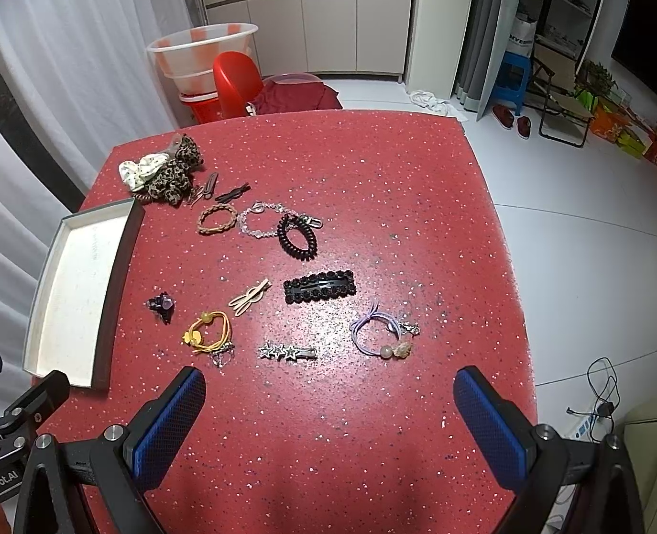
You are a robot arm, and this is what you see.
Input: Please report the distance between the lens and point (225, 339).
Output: 0.30 m.
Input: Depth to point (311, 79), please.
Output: 1.38 m.
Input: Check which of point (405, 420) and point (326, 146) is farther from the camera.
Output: Point (326, 146).
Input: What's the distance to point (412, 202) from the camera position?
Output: 0.39 m.
